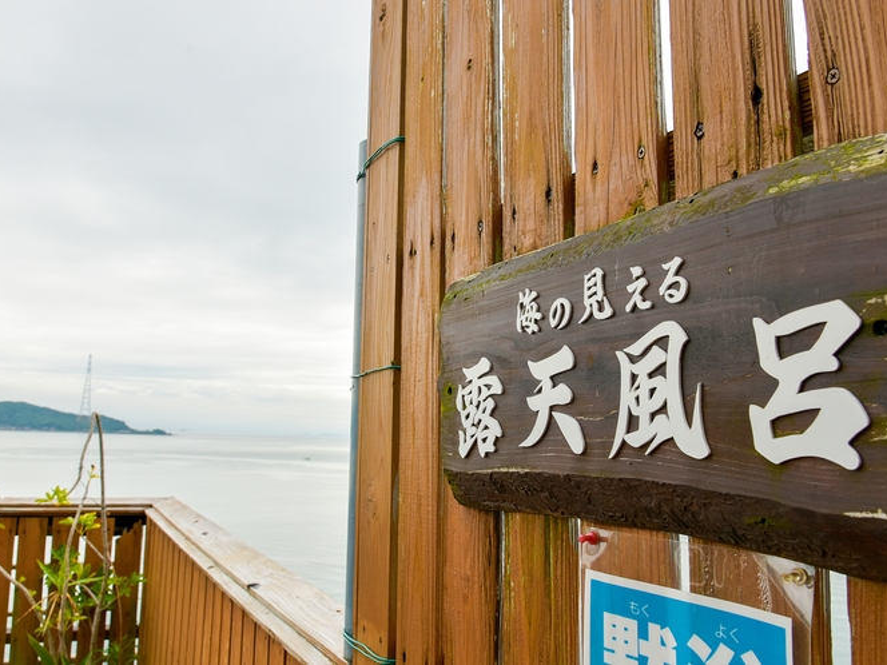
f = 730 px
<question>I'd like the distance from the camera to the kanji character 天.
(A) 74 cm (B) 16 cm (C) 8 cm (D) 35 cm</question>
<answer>(A) 74 cm</answer>
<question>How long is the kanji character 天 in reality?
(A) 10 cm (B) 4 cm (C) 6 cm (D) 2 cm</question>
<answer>(A) 10 cm</answer>
